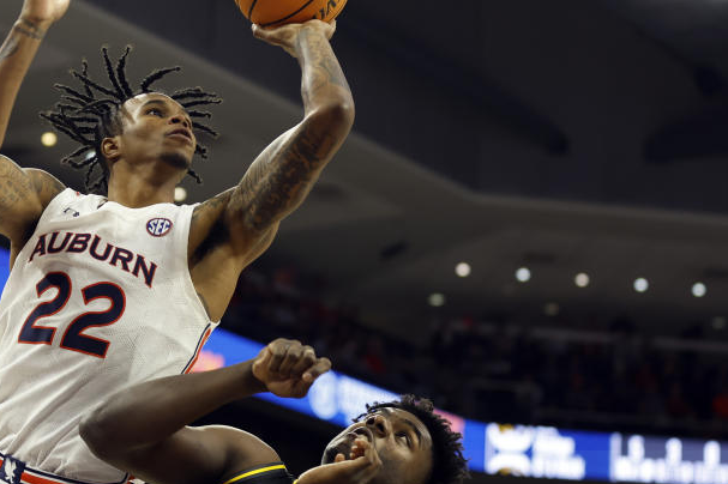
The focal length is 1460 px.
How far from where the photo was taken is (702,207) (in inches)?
722

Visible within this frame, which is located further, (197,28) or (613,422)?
(613,422)

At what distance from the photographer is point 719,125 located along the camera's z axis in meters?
18.0

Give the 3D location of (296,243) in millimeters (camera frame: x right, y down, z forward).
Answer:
(-911, 24, 19741)

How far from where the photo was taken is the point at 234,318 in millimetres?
15104

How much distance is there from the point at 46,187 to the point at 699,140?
1564 centimetres

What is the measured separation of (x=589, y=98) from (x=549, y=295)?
4.21m

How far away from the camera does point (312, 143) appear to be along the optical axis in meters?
2.84

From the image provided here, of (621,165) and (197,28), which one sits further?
(621,165)

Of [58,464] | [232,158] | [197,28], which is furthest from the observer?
[232,158]

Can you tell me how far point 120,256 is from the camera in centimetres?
301

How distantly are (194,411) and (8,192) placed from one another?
0.71 metres

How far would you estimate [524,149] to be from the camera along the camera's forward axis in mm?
18084

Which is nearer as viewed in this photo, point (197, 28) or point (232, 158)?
point (197, 28)

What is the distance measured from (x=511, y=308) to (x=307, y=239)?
14.1 feet

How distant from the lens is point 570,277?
68.5 feet

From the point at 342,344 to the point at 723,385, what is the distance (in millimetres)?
5302

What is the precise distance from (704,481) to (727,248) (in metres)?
3.27

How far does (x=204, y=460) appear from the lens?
2.92 metres

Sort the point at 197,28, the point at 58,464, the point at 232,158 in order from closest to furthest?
1. the point at 58,464
2. the point at 197,28
3. the point at 232,158

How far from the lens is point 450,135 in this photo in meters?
17.5

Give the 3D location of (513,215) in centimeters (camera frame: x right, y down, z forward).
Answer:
(189, -34, 1841)

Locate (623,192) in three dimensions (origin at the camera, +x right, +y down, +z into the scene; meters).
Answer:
(3.23, -0.62, 18.21)
